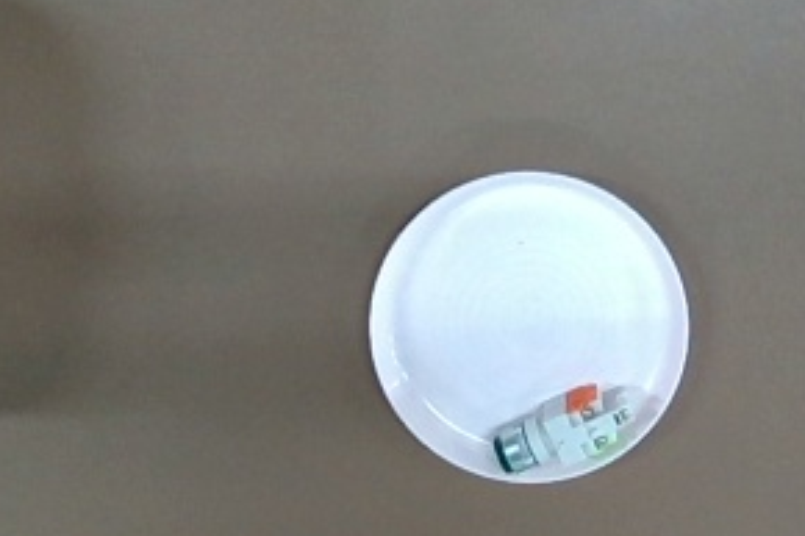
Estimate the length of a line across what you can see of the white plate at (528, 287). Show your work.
Physical size ~ 18.3 cm
Edge pixels: (370, 327), (687, 327)
Apparent size = 687 - 370 = 317 px
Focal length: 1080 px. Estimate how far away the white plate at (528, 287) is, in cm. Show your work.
Depth = focal length * physical size / apparent size = 1080 * 18.3 / 317 = 62.3 cm
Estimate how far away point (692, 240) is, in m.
0.627
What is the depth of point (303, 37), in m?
0.616
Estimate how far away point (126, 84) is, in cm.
62.2
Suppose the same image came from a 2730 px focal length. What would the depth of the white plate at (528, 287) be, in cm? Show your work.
Depth = focal length * physical size / apparent size = 2730 * 18.3 / 317 = 157.6 cm
